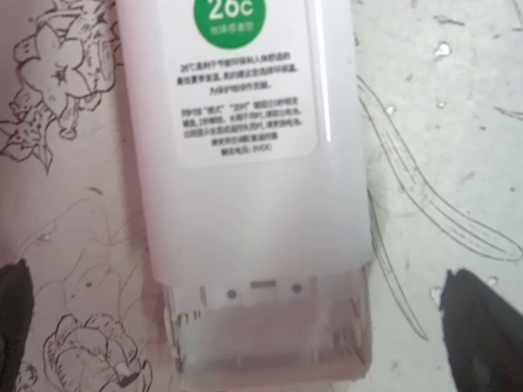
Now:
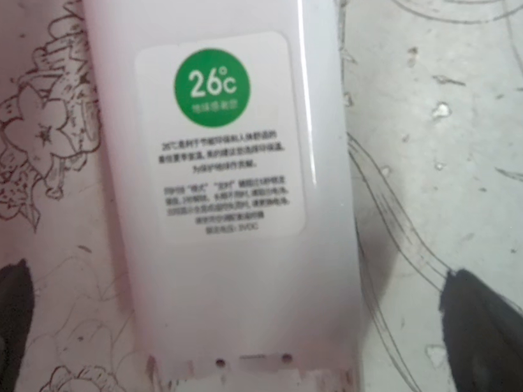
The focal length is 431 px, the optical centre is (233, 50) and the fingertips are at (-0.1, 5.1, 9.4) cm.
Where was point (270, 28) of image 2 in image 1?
out of view
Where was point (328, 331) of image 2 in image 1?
[339, 255]
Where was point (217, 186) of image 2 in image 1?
[232, 107]
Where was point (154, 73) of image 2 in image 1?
out of view
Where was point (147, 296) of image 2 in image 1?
[162, 221]
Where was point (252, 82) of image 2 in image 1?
[267, 5]
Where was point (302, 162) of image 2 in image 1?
[314, 84]
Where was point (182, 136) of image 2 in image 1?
[199, 57]
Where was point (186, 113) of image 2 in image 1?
[204, 34]
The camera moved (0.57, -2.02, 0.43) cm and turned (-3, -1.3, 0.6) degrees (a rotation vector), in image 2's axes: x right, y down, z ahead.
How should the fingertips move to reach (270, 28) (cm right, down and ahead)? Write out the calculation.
Same point in image 1: out of view, so can't triangulate
Depth by eye ≈ 8.8 cm
Right of the camera = (x - centre x) × depth / focal length = (270 - 233) × 8.8 / 431 = 0.8 cm
Down from the camera = (y - centre y) × depth / focal length = (28 - 50) × 8.8 / 431 = -0.4 cm
From the fingertips = (right, down, depth) - fingertips = (0.8, -0.4, 8.8) - (-0.1, 5.1, 9.4) = (0.9, -5.5, -0.6) cm
Between the fingers? no
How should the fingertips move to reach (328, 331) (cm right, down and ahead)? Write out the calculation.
Same point in image 1: (339, 255)
Lens distortion: small
Without the rotation = (339, 255) rotated by (3, 1.3, -0.6) degrees = (349, 228)
Disparity in y = 228 - 331 = -103 px
Pixels from centre = 228 - 50 = 178 px
Depth = (focal length × move down - pixels from centre × move ahead) / disparity = (431 × (-2.02) - 178 × 0.43) / (-103) = (-870.62 - 76.54) / (-103) = -947.16 / (-103) = 9.2 cm
Right of the camera ≈ 2.0 cm
Down from the camera ≈ 5.6 cm
From the fingertips = (right, down, depth) - fingertips = (2.0, 5.6, 9.2) - (-0.1, 5.1, 9.4) = (2.1, 0.5, -0.2) cm
Between the fingers? maybe
